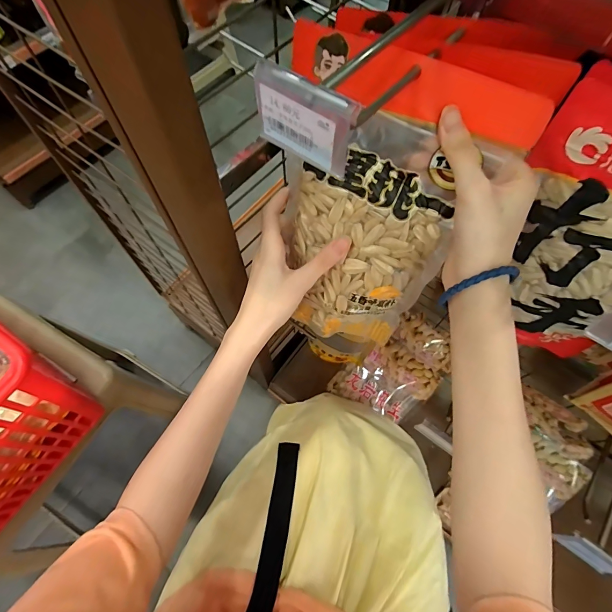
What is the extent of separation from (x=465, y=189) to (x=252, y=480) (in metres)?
0.478

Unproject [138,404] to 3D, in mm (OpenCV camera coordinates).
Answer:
(-260, 152, 544)

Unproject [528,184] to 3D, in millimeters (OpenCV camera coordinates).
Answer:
(148, -80, 234)

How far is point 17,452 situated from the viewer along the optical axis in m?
0.344

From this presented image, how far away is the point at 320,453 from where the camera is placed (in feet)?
1.676

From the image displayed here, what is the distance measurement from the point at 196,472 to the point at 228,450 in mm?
548

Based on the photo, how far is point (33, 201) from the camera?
1.126 meters

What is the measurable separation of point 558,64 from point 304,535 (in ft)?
1.795

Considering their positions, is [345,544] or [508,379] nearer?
[508,379]

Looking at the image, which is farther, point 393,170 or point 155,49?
point 393,170

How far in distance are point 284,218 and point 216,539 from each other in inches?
18.03

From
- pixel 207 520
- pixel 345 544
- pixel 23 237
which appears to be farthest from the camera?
pixel 23 237

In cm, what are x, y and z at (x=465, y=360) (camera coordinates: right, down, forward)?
(11.7, 4.0, 25.7)

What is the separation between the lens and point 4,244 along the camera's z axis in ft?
3.588

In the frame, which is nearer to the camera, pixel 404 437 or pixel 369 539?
pixel 369 539

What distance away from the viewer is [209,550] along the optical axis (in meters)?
0.501

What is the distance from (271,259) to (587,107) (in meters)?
0.244

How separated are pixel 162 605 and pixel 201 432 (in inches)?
14.32

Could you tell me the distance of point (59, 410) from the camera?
0.365m

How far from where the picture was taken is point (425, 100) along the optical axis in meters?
0.232

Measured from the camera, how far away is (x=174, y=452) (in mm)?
315

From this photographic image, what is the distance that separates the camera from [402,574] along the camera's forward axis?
1.552 feet

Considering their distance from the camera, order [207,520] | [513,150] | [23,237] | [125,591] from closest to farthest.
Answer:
[513,150] → [125,591] → [207,520] → [23,237]
